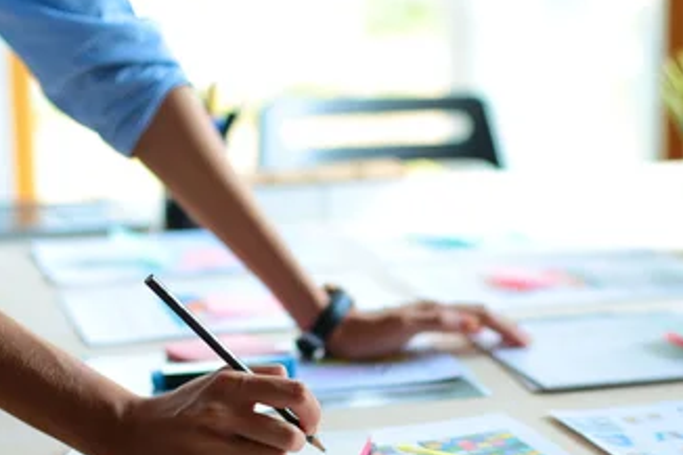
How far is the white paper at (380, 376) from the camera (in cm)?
132.3
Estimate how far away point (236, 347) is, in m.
1.35
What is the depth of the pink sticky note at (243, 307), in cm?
159.3
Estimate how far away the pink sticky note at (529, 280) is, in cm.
171.5
